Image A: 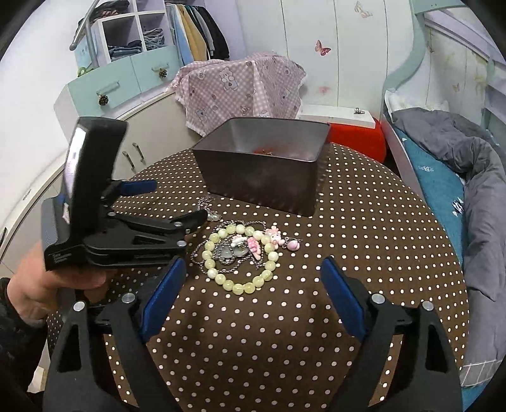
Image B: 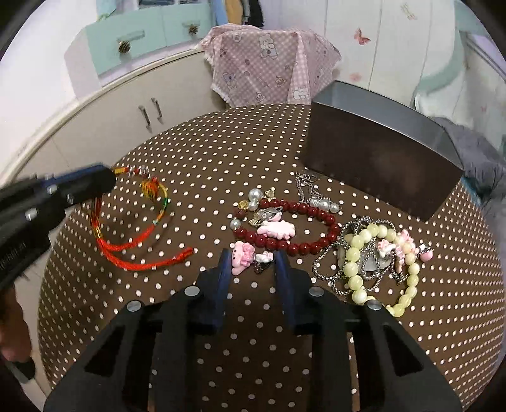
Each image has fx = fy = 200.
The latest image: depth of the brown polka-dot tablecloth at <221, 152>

8.0 inches.

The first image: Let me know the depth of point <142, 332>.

2.1 inches.

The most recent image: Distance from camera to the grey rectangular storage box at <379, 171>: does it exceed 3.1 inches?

Yes.

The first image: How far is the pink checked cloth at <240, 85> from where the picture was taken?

32.3 inches.

